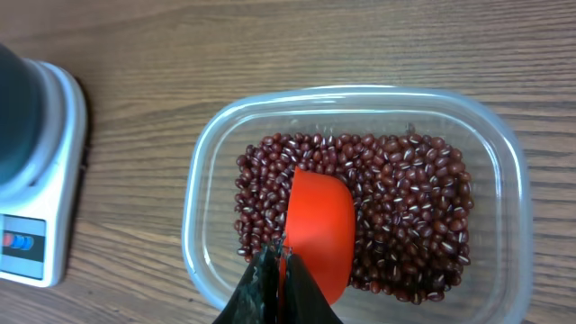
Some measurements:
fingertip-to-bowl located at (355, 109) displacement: right: 1 in, up: 1 in, forward: 3 in
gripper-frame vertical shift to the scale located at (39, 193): down: 3 in
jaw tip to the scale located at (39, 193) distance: 12 in
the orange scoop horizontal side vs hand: right
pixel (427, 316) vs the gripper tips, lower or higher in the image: lower
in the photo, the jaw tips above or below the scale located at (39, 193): below
